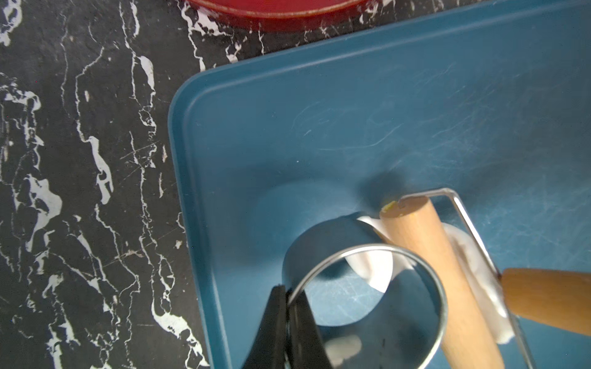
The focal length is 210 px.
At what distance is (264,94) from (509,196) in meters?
0.193

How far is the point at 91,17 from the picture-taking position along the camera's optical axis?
0.167 m

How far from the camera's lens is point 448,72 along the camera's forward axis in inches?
6.00

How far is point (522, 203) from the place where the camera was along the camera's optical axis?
14.8 cm

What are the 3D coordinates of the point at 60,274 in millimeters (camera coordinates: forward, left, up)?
(167, 185, -72)

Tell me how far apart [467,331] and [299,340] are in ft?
0.396

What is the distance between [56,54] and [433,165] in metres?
0.309

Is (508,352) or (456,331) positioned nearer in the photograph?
(456,331)

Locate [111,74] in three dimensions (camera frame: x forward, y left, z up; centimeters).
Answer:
(16.6, 14.3, 8.0)

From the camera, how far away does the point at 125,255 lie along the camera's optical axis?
0.165 metres

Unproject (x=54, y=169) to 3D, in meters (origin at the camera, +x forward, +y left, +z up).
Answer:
(0.167, 0.191, 0.008)

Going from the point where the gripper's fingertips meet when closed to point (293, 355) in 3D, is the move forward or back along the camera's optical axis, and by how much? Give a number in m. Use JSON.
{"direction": "back", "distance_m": 0.035}

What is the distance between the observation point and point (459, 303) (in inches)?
4.78

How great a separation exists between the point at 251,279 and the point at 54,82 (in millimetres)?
219

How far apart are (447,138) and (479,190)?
1.67 inches

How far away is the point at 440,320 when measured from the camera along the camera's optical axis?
11.0 cm

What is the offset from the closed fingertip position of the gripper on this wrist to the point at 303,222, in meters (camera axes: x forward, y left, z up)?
(0.061, -0.011, 0.021)

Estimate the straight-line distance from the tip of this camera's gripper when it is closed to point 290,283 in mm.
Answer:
6

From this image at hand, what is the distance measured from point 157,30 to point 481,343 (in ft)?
0.982

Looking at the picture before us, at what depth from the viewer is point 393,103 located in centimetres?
15.4

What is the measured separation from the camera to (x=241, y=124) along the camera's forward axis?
0.524ft

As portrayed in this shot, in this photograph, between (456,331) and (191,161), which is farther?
(191,161)

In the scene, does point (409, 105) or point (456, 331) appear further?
point (409, 105)

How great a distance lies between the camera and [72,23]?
0.168 m

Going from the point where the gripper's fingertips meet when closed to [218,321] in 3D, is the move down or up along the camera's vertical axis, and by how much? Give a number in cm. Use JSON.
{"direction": "down", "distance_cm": 5.2}
